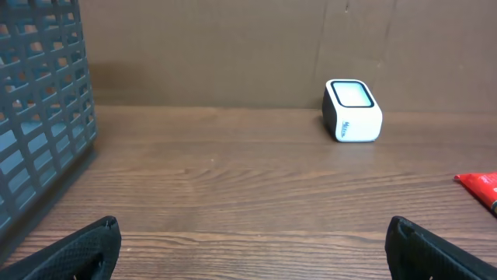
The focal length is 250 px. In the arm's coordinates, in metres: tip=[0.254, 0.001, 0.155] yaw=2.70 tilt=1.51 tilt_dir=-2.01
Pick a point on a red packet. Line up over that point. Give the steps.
Red packet: at (480, 182)
Where the gripper would land: below the picture
Error right in the picture ≈ 0.334 m
Error up in the picture ≈ 0.214 m
Picture right, in the arm's axes = (cos(yaw), sin(yaw)) = (cos(2.70), sin(2.70)) = (-0.904, 0.427)
Picture up, in the arm's axes = (-sin(yaw), cos(yaw)) = (-0.427, -0.904)
Move = error right × picture right + error up × picture up = 0.334 × (-0.904, 0.427) + 0.214 × (-0.427, -0.904) = (-0.393, -0.051) m
Target = tip + move = (0.254, 0.001) + (-0.393, -0.051) = (-0.139, -0.050) m
Distance to move = √((-0.393)² + (-0.051)²) = 0.396 m
Already lined up (within 0.02 m)? 0.396 ≥ 0.02, so no
